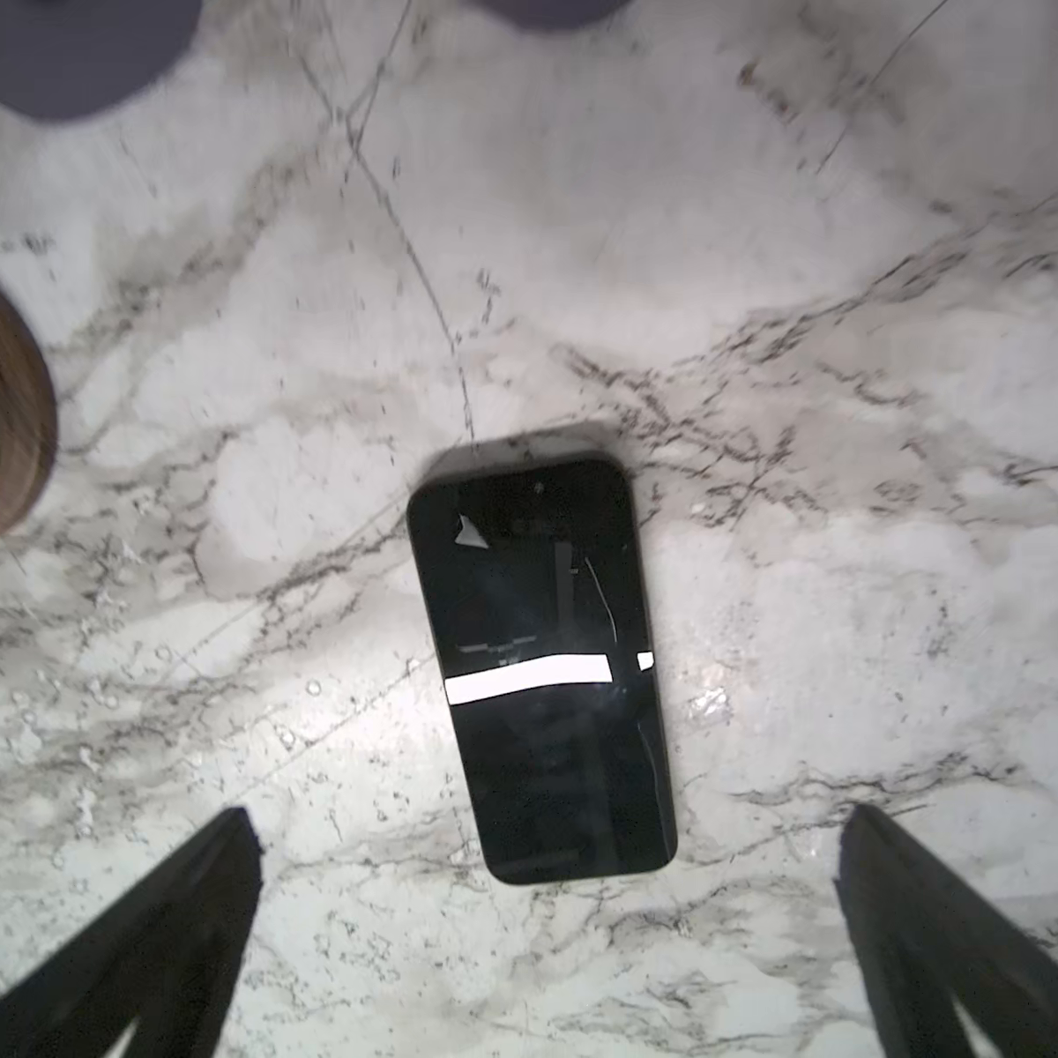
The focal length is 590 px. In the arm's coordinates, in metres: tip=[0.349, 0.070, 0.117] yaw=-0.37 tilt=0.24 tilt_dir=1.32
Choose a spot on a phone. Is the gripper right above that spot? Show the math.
Phone: pixel (526, 548)
Where the gripper would land: (548, 605)
Offset right in the image ≈ -0.007 m
Offset up in the image ≈ 0.017 m
Image right, in the arm's axes = (cos(yaw), sin(yaw)) = (cos(-0.37), sin(-0.37)) = (0.932, -0.362)
Image up, in the arm's axes = (-sin(yaw), cos(yaw)) = (0.362, 0.932)
Move = offset right × image right + offset up × image up = -0.007 × (0.932, -0.362) + 0.017 × (0.362, 0.932) = (0.000, 0.018) m
Goal = tip + move = (0.349, 0.070) + (0.000, 0.018) = (0.349, 0.088) m
Distance to move = √(0.000² + 0.018²) = 0.018 m
Lined up (within 0.02 m)? 0.018 < 0.02, so yes
